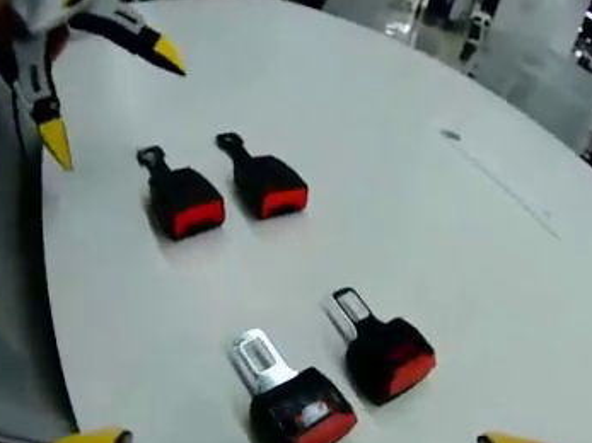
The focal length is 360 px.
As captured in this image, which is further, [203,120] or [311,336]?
[203,120]

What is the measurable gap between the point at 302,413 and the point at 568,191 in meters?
0.70

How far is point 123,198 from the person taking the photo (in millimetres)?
315

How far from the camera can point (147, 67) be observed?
0.61 m

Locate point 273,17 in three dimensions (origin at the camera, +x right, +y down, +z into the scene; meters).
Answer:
(-0.075, -0.767, 1.191)

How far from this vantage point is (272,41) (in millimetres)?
859

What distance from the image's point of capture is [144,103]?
0.48m

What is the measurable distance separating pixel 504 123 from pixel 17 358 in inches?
38.85

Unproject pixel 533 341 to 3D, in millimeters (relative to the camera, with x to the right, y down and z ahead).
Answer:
(225, 103, 272)

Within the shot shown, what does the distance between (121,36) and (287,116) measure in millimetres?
286

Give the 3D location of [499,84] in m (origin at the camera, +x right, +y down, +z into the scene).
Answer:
(0.911, -0.662, 1.375)

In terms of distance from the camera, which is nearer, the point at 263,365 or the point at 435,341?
the point at 263,365

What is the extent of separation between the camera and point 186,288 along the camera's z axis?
0.827ft

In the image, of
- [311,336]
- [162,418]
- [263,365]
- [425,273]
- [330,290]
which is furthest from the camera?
[425,273]

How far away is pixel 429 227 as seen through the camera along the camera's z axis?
36.2cm

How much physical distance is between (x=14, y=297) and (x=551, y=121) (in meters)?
1.64

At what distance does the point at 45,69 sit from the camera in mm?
229

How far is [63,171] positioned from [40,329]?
0.638ft

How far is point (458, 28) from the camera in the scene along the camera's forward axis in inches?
143.65

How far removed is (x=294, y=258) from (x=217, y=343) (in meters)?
0.10

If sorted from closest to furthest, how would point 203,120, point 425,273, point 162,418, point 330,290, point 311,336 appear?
point 162,418
point 311,336
point 330,290
point 425,273
point 203,120

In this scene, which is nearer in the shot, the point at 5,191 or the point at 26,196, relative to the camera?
the point at 5,191

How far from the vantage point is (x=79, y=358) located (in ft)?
0.63
